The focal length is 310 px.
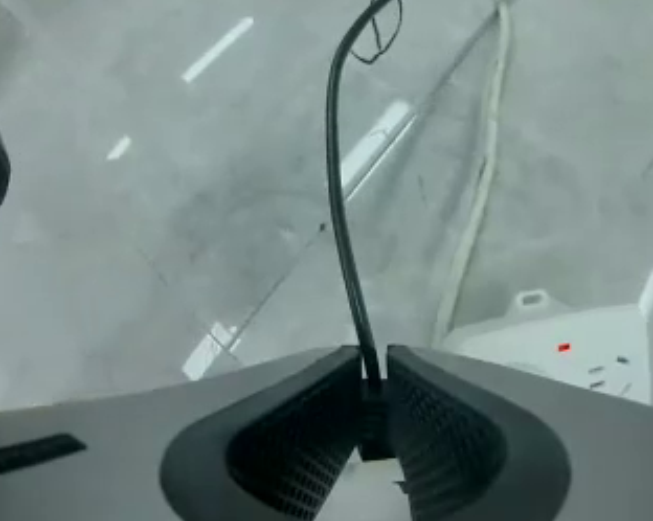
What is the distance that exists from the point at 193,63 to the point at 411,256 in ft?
0.72

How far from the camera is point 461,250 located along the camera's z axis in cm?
15.2

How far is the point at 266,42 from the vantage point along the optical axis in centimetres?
20.2

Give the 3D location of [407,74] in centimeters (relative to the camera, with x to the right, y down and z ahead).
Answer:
(4.8, -11.6, 17.2)

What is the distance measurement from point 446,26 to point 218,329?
0.24 metres

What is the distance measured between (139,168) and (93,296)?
94 millimetres

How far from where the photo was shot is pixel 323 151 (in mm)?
178

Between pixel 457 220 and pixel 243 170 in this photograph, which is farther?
pixel 243 170

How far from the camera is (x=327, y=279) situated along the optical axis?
0.549ft

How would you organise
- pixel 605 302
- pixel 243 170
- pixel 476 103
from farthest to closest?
1. pixel 243 170
2. pixel 476 103
3. pixel 605 302

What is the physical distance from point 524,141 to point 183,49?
0.888 feet

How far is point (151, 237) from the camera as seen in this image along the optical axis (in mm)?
200

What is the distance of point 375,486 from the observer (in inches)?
5.76

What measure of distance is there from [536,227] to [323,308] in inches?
4.72

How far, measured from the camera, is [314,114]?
0.599 feet

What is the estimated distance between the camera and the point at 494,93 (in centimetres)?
15.7

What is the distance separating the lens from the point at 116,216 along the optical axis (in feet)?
0.69

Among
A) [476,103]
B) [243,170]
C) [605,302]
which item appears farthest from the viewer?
[243,170]

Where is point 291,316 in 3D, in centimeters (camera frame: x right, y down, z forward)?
(-1.8, 2.9, 17.0)

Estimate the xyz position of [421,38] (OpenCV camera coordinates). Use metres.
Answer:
(0.061, -0.148, 0.173)

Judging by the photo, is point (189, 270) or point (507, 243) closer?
point (507, 243)

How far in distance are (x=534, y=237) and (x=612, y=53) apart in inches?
6.39

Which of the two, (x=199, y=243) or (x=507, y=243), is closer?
(x=507, y=243)
